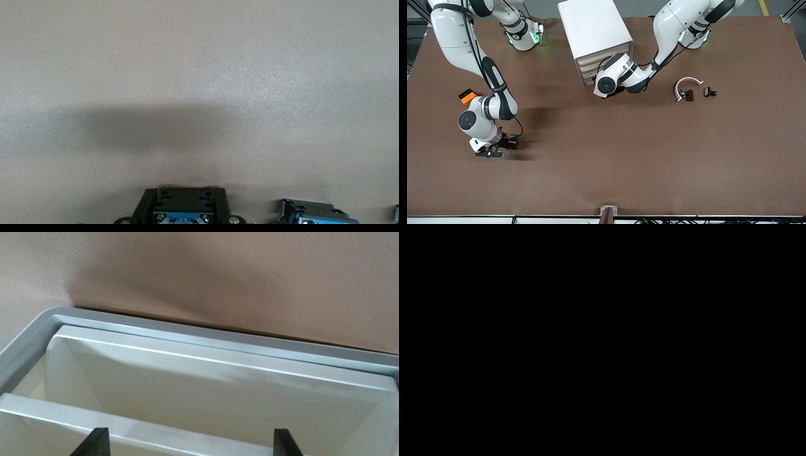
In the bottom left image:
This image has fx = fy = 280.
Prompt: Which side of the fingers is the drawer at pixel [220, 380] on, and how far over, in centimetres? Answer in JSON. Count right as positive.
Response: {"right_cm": 2.0}

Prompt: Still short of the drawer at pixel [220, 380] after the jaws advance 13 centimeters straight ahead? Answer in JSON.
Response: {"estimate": false}

